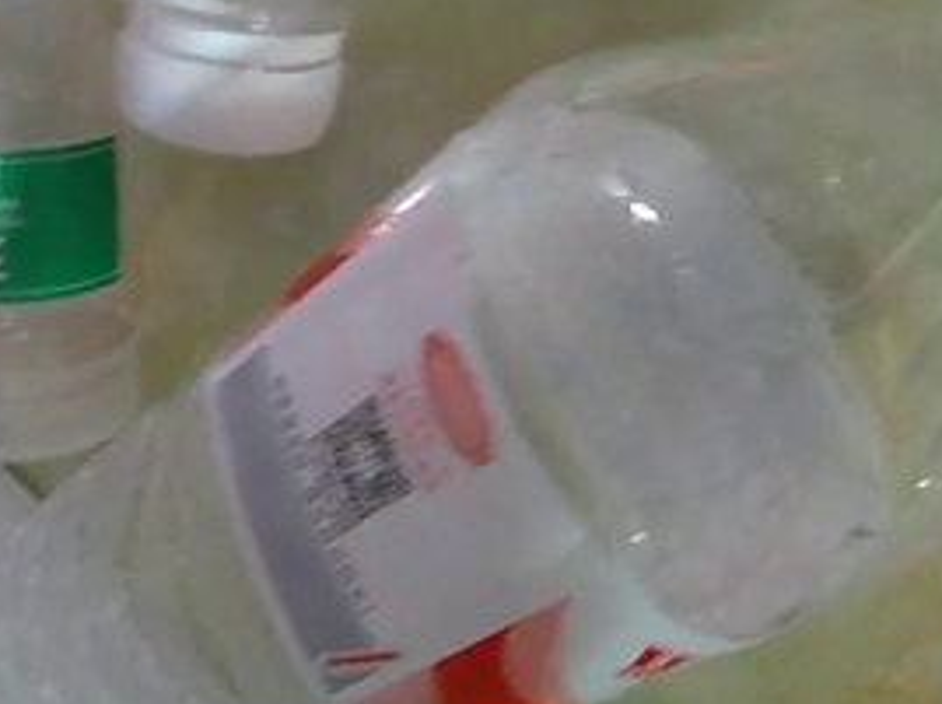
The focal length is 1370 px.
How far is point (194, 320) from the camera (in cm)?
26.7
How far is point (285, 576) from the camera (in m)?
0.159
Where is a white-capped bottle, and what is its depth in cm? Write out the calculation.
Position in the image: (681, 352)
Edges: (518, 95), (800, 619)
Size in the image = sqrt((800 - 518)^2 + (619 - 95)^2) = 595 px
Real size ≈ 5.7 cm
Depth = focal length * real size / size in the image = 1370 * 5.7 / 595 = 13.1 cm
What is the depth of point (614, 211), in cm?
13.0
